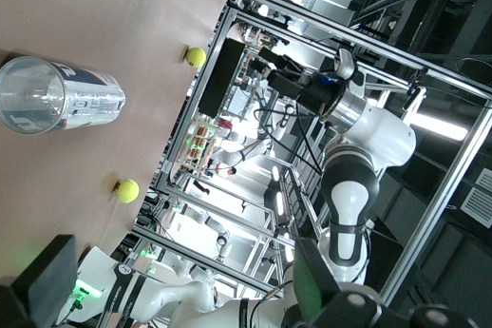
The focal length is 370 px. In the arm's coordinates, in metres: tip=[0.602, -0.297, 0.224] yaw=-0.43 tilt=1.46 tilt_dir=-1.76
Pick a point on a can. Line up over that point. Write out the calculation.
Can: pixel (54, 93)
Where the gripper would land: left of the picture
Gap right in the picture ≈ 0.056 m
Gap up in the picture ≈ -0.175 m
Picture right, in the arm's axes = (cos(yaw), sin(yaw)) = (cos(-0.43), sin(-0.43)) = (0.909, -0.417)
Picture up, in the arm's axes = (-sin(yaw), cos(yaw)) = (0.417, 0.909)
Move = gap right × picture right + gap up × picture up = 0.056 × (0.909, -0.417) + (-0.175) × (0.417, 0.909) = (-0.022, -0.182) m
New position = tip + move = (0.602, -0.297) + (-0.022, -0.182) = (0.580, -0.479) m
Distance to move = √((-0.022)² + (-0.182)²) = 0.183 m
Lined up already (within 0.02 m)? 0.183 ≥ 0.02, so no
